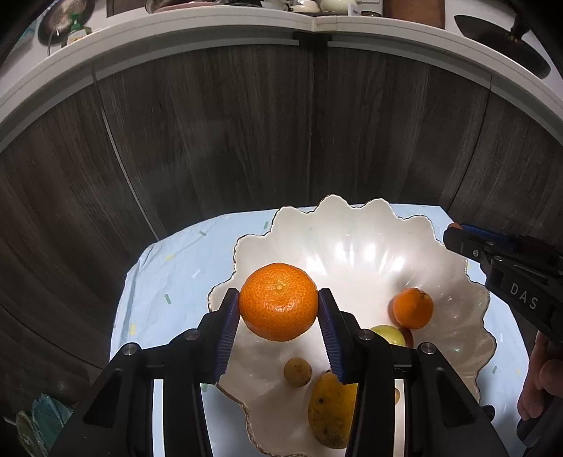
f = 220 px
Measure the straight-line distance from the large orange at pixel (x=278, y=302) to the scalloped white bowl at pixel (x=352, y=224). Don't use digits. -> seven inches
Measure the straight-line distance from the spot at pixel (x=157, y=140) to the spot at pixel (x=250, y=95). Don't use digits. -> seven inches
Measure the straight-line distance from the spot at pixel (x=148, y=360) to the spot at pixel (x=149, y=259). Don't use digits. -> ten inches
Measure the straight-line distance from the spot at pixel (x=393, y=132) to the spot at pixel (x=100, y=198). Don't use digits. -> twenty-one inches
Let me know the depth of the scalloped white bowl at pixel (x=352, y=224). Don't use digits. -> ten inches
At what distance from the camera does the spot at pixel (x=157, y=140) appear? Don't use digits. -> eleven inches
If you measured from the camera, would the spot at pixel (x=250, y=95) or the large orange at pixel (x=278, y=302) be closer? -> the large orange at pixel (x=278, y=302)
I'd like the distance from the camera to the spot at pixel (x=100, y=198). Don't use digits. -> ten inches
